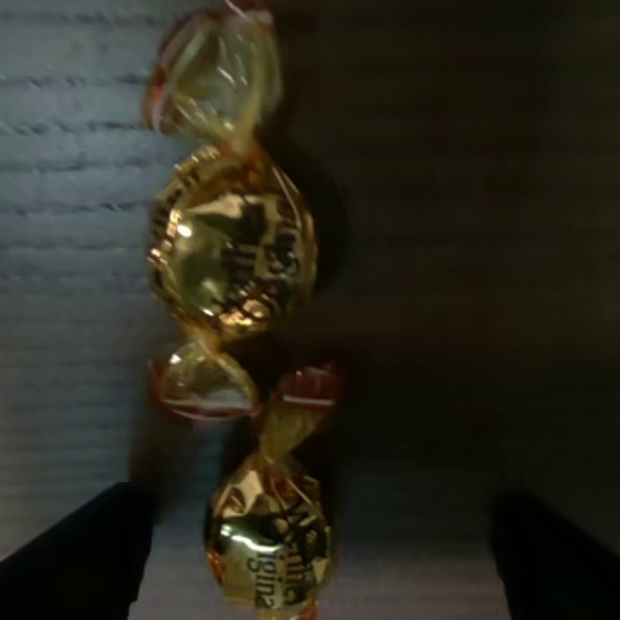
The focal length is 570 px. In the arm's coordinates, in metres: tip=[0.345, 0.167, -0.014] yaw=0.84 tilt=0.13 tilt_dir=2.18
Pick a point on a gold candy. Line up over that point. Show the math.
Gold candy: at (274, 543)
Going straight down, the gripper lands at: (329, 488)
Gap right in the image: about -0.008 m
Gap up in the image: about 0.002 m
Image right, in the arm's axes = (cos(yaw), sin(yaw)) = (cos(0.84), sin(0.84)) = (0.667, 0.745)
Image up, in the arm's axes = (-sin(yaw), cos(yaw)) = (-0.745, 0.667)
Move = gap right * image right + gap up * image up = -0.008 * (0.667, 0.745) + 0.002 * (-0.745, 0.667) = (-0.007, -0.005) m
Target = tip + move = (0.345, 0.167) + (-0.007, -0.005) = (0.338, 0.162) m
Distance to move = sqrt((-0.007)^2 + (-0.005)^2) = 0.009 m
Lined up to begin with (within 0.02 m)? 0.009 < 0.02, so yes
